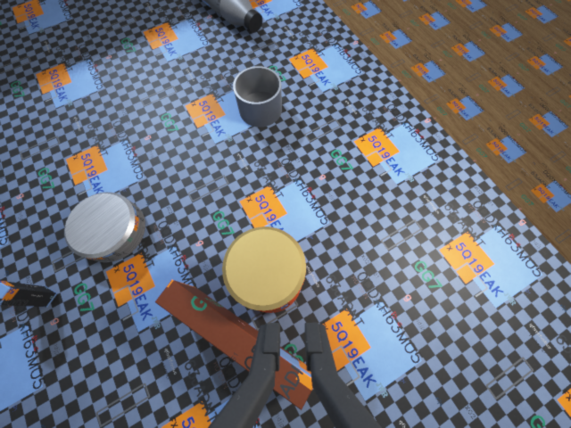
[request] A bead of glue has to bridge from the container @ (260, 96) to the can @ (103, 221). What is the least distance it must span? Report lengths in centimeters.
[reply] 20
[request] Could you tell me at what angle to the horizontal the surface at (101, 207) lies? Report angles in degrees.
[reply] 0
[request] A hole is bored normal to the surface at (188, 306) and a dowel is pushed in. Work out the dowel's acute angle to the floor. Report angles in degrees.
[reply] 90
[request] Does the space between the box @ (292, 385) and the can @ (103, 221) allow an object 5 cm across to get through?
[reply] yep
